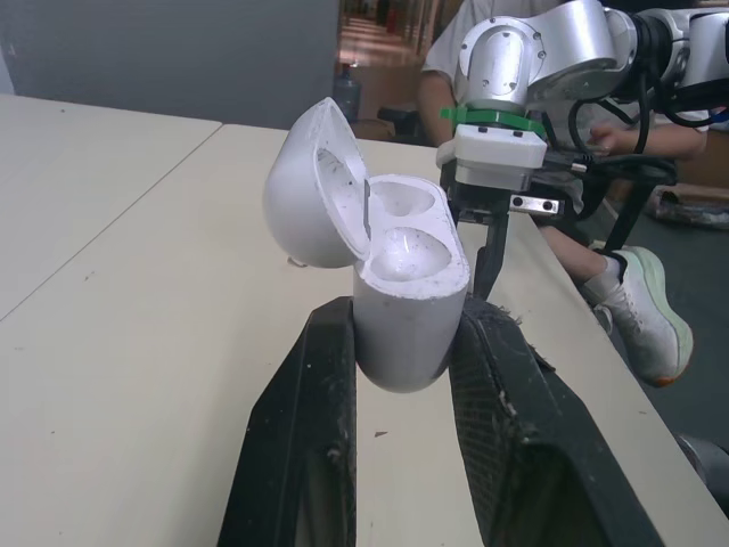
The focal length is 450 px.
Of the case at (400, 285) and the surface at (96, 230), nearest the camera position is the case at (400, 285).
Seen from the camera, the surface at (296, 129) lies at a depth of 0.088m.
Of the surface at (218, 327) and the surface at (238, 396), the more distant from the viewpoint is the surface at (218, 327).
